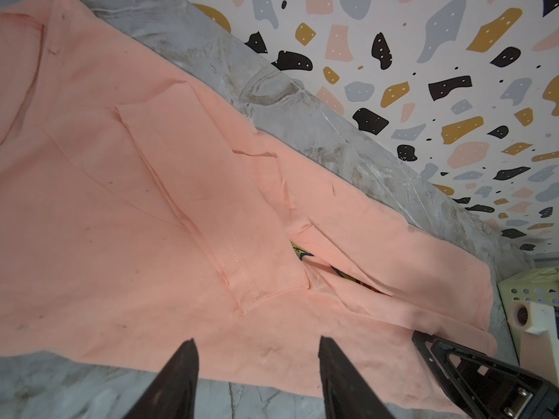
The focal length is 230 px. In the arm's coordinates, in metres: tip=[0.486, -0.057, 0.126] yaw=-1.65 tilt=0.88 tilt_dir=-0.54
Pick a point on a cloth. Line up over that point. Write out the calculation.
Cloth: at (121, 210)
Spot straight below the gripper: (191, 327)
Offset right in the image ≈ -0.061 m
Offset up in the image ≈ 0.081 m
Image right, in the arm's axes = (cos(yaw), sin(yaw)) = (cos(-1.65), sin(-1.65)) = (-0.079, -0.997)
Image up, in the arm's axes = (-sin(yaw), cos(yaw)) = (0.997, -0.079)
Move = offset right · image right + offset up · image up = -0.061 · (-0.079, -0.997) + 0.081 · (0.997, -0.079) = (0.086, 0.054) m
New position = tip + move = (0.486, -0.057) + (0.086, 0.054) = (0.572, -0.003) m
Distance to move = √(0.086² + 0.054²) = 0.102 m
Already lined up (within 0.02 m)? 0.102 ≥ 0.02, so no
